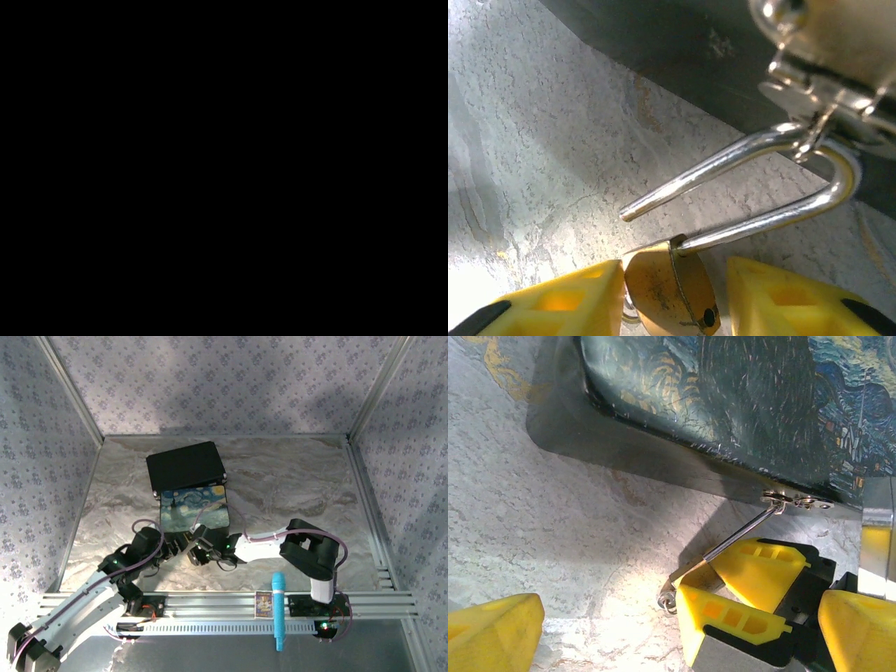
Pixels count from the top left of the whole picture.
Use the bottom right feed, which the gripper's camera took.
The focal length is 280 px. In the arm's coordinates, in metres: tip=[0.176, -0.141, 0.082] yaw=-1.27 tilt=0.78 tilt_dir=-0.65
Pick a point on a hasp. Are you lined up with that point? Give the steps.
Hasp: at (791, 502)
Where the gripper would land if lowered vertically: (595, 564)
Error right in the picture ≈ 0.073 m
Error up in the picture ≈ 0.033 m
Picture right, in the arm's axes = (cos(yaw), sin(yaw)) = (cos(-1.27), sin(-1.27)) = (0.296, -0.955)
Picture up, in the arm's axes = (-sin(yaw), cos(yaw)) = (0.955, 0.296)
Move = error right × picture right + error up × picture up = 0.073 × (0.296, -0.955) + 0.033 × (0.955, 0.296) = (0.053, -0.060) m
New position = tip + move = (0.176, -0.141) + (0.053, -0.060) = (0.229, -0.201) m
Length of the move = √(0.053² + (-0.060)²) = 0.080 m
Lined up (within 0.02 m)? 0.080 ≥ 0.02, so no
